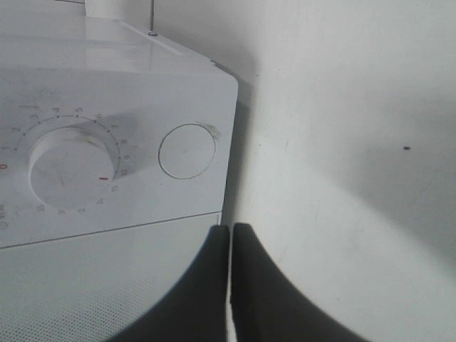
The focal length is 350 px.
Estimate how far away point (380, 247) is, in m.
0.142
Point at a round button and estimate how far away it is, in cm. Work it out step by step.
Location: (186, 151)
Edge pixels: (166, 172), (207, 131)
Span in the image = √((207 - 166)² + (172 - 131)²) = 58 px
Actual span ≈ 3.4 cm
Depth = focal length × actual span / span in the image = 350 × 3.4 / 58 = 20.5 cm
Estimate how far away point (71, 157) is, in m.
0.164
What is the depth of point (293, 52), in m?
0.185
